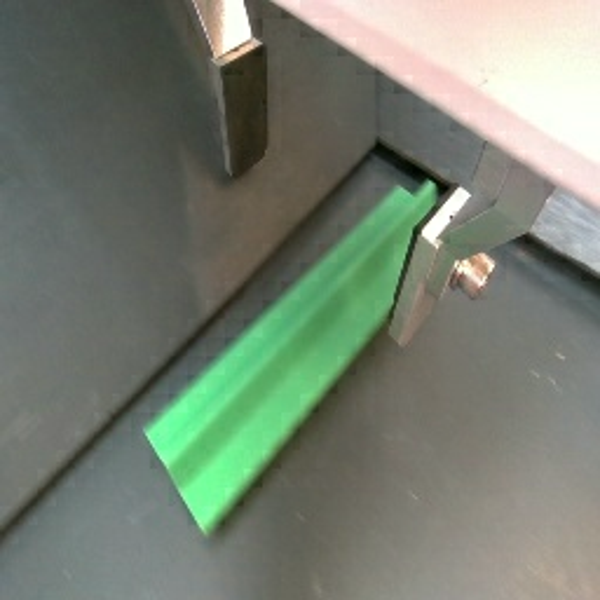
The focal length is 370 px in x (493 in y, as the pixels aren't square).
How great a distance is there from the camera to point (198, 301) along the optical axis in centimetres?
16.3

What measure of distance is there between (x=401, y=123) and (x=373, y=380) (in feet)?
0.434

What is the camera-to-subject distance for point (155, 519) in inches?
5.19

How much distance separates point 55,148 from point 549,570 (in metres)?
0.209

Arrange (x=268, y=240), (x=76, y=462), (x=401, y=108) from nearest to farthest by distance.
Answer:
(x=76, y=462) < (x=268, y=240) < (x=401, y=108)

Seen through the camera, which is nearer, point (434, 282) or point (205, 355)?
point (434, 282)

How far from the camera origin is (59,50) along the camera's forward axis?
13.2 centimetres

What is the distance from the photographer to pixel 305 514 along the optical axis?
0.442 ft

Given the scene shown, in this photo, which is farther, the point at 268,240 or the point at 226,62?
the point at 268,240

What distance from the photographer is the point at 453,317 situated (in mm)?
181

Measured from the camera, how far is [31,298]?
127 mm

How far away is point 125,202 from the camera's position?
0.145 meters

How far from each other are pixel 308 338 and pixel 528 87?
0.095 meters

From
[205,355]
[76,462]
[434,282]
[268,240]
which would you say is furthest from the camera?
[268,240]

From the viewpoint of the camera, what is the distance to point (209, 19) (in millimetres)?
118

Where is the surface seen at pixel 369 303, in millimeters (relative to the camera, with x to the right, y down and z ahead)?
(32, 0, 156)

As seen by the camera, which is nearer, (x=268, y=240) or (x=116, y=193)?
(x=116, y=193)

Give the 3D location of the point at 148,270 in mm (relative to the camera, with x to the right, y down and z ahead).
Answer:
(-59, -10, 150)

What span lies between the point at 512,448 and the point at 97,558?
6.33 inches

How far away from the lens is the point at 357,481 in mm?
141

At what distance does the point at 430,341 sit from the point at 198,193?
0.389 feet

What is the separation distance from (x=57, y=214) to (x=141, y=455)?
74mm

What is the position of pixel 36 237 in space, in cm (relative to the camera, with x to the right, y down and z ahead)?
(-9.0, -1.7, 12.8)
